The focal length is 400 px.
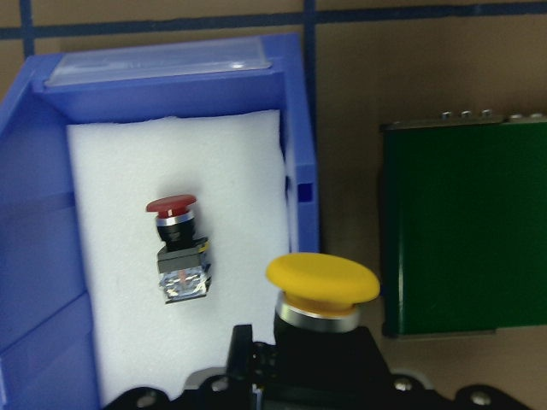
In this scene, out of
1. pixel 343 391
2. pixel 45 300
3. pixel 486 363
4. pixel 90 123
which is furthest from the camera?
pixel 486 363

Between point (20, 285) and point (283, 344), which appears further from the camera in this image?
point (20, 285)

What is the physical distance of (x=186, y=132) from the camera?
0.316 m

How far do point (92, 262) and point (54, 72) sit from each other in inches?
5.95

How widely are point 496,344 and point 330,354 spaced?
0.315 metres

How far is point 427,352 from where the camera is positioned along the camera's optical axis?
0.374m

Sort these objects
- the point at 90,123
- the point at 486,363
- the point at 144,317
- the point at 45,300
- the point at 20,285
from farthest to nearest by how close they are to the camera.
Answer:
the point at 486,363
the point at 144,317
the point at 90,123
the point at 45,300
the point at 20,285

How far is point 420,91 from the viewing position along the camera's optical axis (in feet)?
1.124

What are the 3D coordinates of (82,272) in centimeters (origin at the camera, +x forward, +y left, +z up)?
(33.1, 16.1, -5.5)

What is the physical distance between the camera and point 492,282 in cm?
29.4

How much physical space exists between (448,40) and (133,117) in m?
0.270

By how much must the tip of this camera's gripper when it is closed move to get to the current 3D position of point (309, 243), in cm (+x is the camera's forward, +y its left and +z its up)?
(5.9, -0.6, 3.7)

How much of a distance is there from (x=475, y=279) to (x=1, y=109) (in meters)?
0.350

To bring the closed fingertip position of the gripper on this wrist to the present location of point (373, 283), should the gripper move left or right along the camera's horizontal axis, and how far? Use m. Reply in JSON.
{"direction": "right", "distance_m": 0.024}

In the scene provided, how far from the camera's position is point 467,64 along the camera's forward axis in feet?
1.115

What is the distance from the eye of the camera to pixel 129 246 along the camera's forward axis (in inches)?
13.00

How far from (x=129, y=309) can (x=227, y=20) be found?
258 millimetres

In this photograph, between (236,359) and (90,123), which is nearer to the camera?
(236,359)

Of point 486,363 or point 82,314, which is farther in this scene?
point 486,363

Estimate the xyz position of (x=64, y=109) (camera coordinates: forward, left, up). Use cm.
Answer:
(29.9, 15.9, 7.3)

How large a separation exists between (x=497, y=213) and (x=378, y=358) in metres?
0.208

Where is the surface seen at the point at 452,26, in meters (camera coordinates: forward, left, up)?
(0.336, -0.150, 0.153)

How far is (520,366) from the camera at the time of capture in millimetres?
377

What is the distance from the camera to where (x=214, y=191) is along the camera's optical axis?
1.061 ft

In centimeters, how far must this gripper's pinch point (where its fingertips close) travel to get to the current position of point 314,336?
2.4

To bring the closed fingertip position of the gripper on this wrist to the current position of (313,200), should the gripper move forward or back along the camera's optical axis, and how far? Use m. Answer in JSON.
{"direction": "forward", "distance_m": 0.056}

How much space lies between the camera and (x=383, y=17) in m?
0.334
